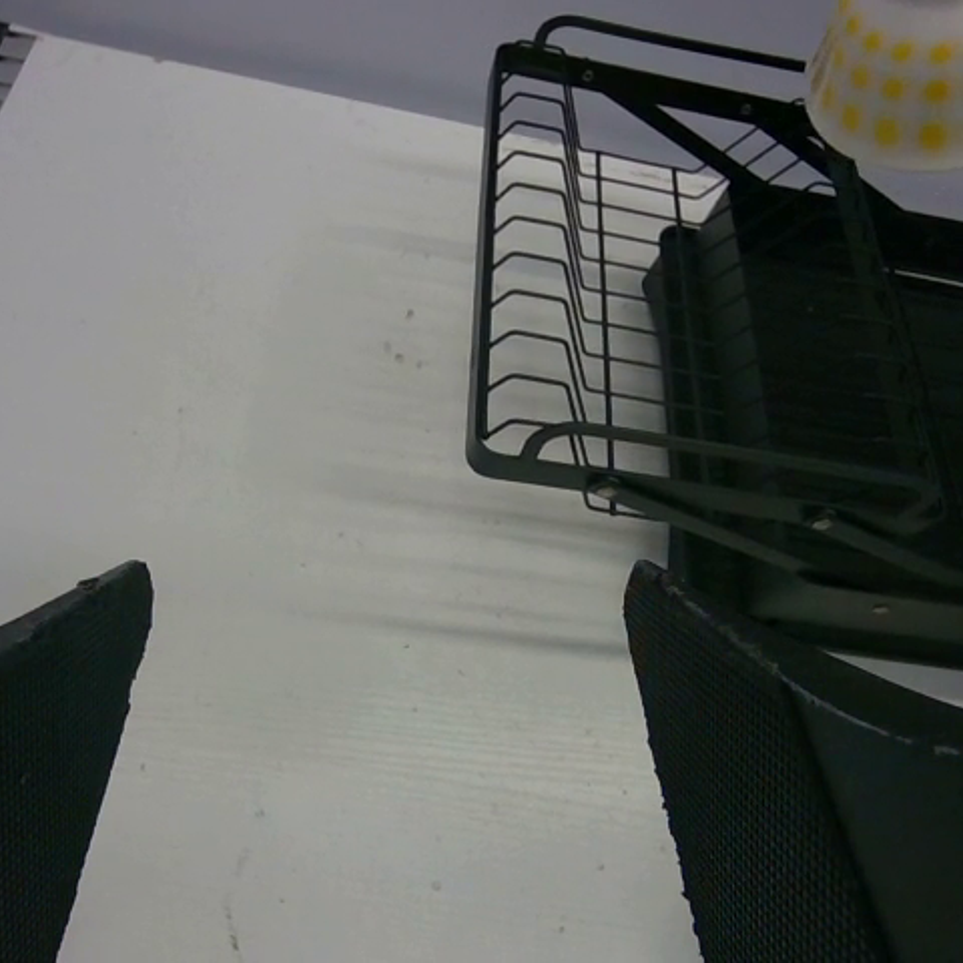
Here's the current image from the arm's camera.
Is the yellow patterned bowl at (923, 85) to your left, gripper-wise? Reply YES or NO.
NO
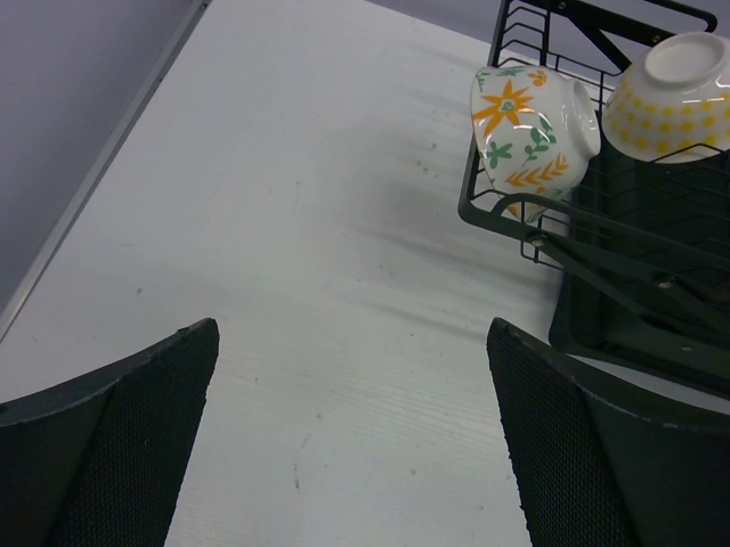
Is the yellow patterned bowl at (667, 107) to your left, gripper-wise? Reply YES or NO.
NO
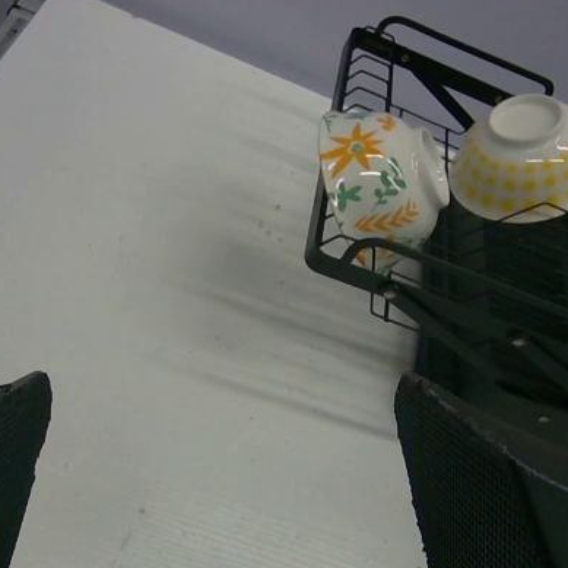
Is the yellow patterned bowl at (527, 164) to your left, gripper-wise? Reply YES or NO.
NO
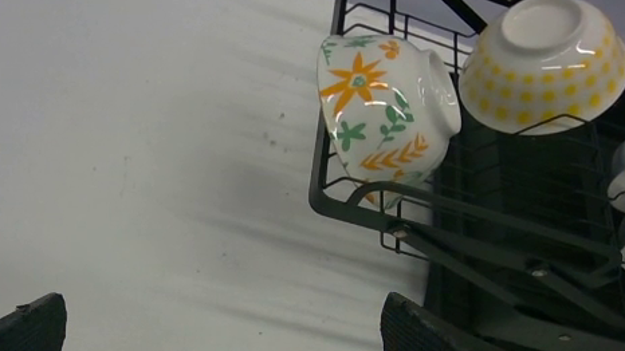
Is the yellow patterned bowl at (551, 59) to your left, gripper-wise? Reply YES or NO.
NO
